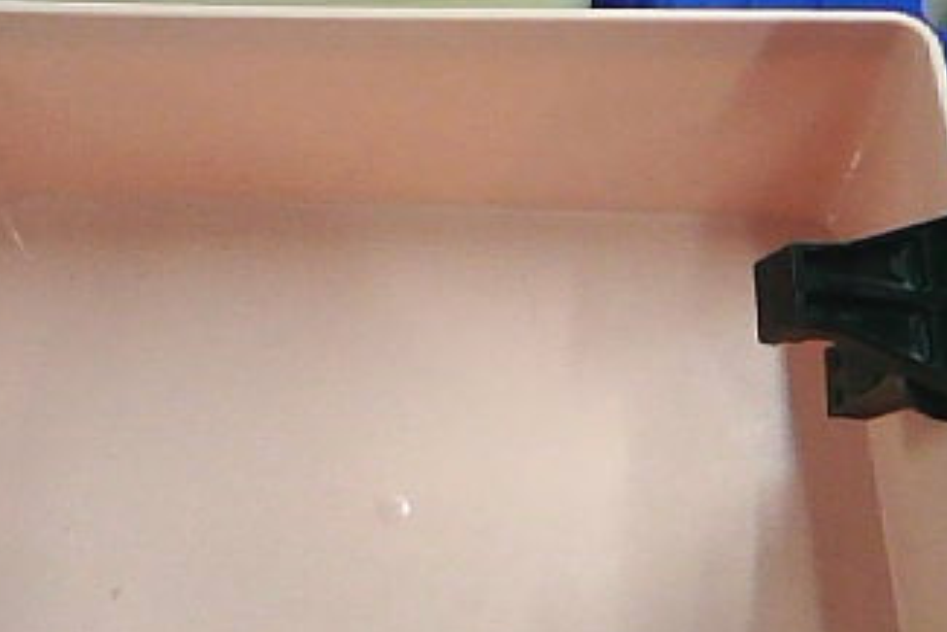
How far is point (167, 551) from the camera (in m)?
0.433
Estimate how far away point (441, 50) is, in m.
0.443
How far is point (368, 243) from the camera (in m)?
0.499
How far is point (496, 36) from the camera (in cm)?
43.8
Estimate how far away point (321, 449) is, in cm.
45.2
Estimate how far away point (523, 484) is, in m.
0.443
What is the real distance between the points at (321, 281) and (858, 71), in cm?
19.1
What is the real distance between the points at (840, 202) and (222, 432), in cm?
21.9
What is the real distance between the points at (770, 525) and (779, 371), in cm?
5.4
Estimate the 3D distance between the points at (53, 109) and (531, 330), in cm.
17.2
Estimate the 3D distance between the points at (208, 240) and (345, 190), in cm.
5.0
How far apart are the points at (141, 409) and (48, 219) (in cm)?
8.2
